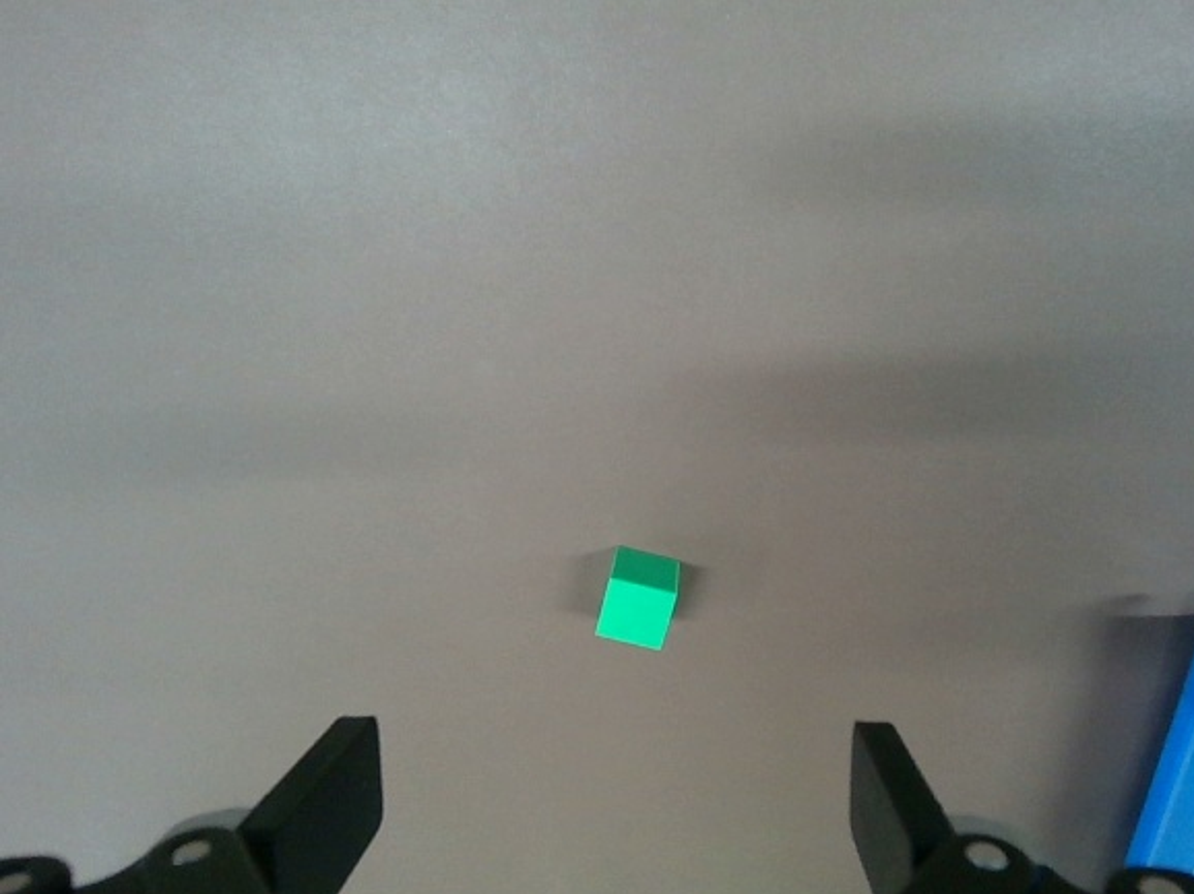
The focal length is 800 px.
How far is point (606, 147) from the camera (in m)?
0.347
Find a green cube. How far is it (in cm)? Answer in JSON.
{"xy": [641, 599], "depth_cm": 39.7}
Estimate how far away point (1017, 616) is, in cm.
42.4
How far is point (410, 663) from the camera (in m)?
0.459
